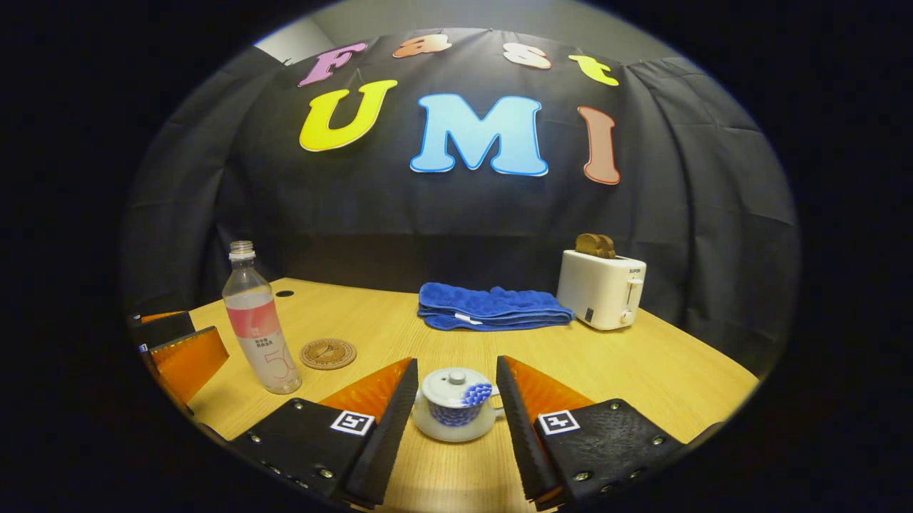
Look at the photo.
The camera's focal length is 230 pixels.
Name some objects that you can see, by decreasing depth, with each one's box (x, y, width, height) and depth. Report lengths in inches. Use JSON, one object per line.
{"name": "colorful letter cutout", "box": [577, 106, 44, 79], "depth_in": 22.3}
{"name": "colorful letter cutout", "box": [410, 94, 138, 83], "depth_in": 21.3}
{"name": "colorful letter cutout", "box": [300, 80, 97, 72], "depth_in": 19.8}
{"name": "blue towel", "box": [418, 283, 156, 48], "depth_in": 18.3}
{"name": "white toaster", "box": [556, 249, 90, 82], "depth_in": 15.1}
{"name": "round wooden coaster", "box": [300, 338, 57, 32], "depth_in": 10.9}
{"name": "blue and white teacup", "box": [413, 368, 91, 74], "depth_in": 5.6}

